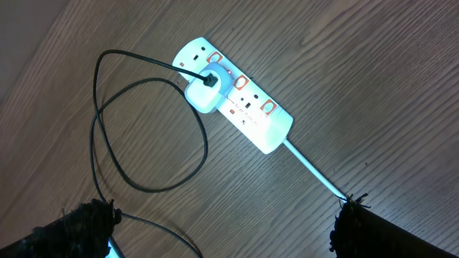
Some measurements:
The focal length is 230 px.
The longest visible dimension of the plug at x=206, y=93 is 6.7 centimeters.
